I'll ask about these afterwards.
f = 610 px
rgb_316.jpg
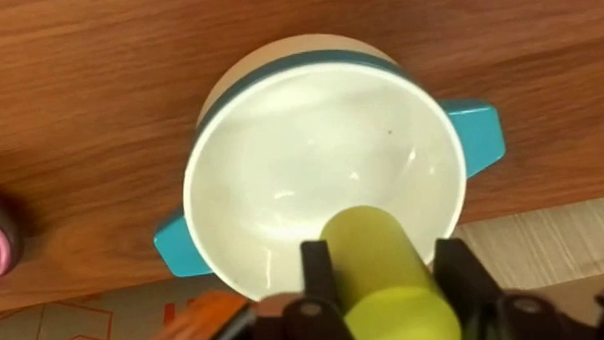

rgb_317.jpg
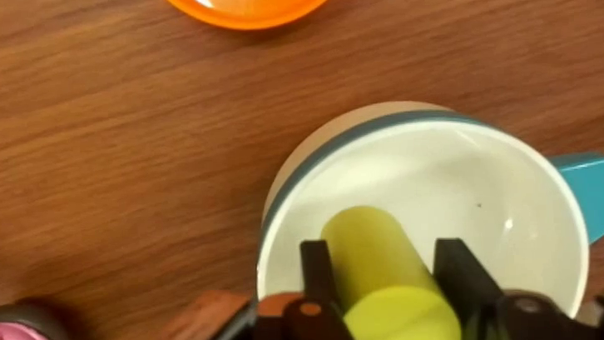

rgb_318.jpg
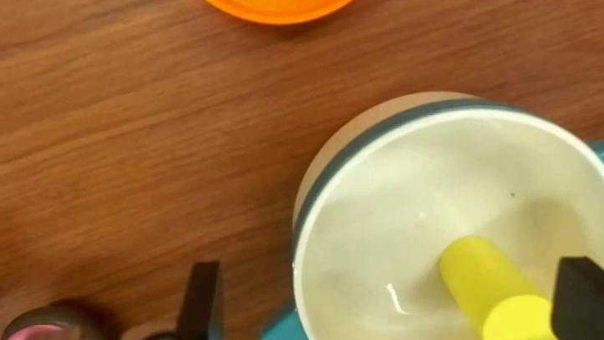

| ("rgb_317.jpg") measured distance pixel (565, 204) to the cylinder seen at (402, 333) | 132 millimeters |
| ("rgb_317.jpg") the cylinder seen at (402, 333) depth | 118 millimeters |
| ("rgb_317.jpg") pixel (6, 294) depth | 288 millimeters |
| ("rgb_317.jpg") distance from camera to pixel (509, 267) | 276 millimeters |
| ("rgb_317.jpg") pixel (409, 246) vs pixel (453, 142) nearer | pixel (409, 246) |
